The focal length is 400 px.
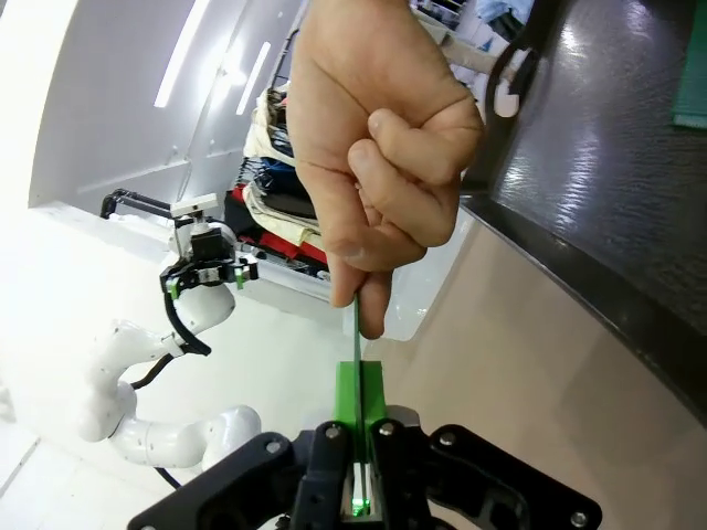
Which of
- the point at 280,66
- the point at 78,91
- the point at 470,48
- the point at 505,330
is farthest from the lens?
the point at 280,66

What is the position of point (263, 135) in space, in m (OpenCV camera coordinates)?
(-0.409, -0.623, 1.684)

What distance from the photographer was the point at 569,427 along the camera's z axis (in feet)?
0.758

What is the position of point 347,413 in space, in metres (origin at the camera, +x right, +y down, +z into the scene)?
(-0.002, 0.044, 0.121)

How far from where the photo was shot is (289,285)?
2.082 m

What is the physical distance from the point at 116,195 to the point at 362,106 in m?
2.242

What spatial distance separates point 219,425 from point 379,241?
0.762 meters

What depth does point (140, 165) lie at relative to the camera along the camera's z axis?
9.396 feet

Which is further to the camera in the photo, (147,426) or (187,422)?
(187,422)

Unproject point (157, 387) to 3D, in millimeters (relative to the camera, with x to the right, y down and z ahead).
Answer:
(-1094, 627, 1965)

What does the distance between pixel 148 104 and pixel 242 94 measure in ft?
7.358

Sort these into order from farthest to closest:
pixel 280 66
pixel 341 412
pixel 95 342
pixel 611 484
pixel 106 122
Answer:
pixel 280 66 → pixel 106 122 → pixel 95 342 → pixel 611 484 → pixel 341 412

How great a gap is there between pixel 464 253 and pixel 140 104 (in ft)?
9.320

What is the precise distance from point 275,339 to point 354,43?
70.82 inches

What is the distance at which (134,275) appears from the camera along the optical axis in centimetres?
174.4

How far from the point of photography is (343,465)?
0.299ft

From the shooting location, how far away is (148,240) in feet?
6.251

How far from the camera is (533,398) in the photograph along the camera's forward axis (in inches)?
11.23

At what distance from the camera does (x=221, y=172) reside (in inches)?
197.53

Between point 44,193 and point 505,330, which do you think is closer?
point 505,330

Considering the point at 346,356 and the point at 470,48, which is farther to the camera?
the point at 470,48

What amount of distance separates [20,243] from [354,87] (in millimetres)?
2418

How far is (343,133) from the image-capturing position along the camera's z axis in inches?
7.37
